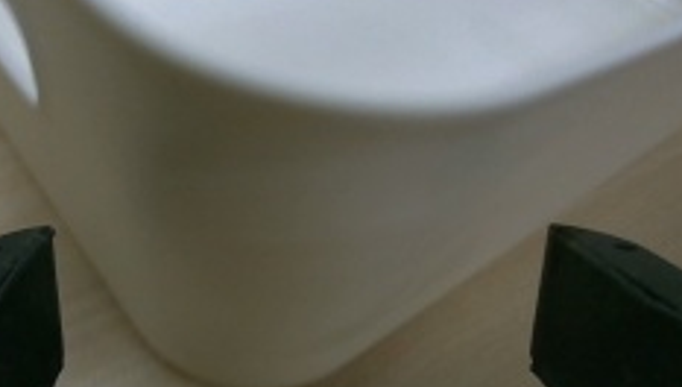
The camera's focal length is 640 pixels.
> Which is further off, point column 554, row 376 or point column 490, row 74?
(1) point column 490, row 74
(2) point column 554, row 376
1
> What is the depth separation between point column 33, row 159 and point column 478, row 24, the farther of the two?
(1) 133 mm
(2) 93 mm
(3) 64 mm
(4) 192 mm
2
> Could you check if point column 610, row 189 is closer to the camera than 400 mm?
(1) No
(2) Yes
2
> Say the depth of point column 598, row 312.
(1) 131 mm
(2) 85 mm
2
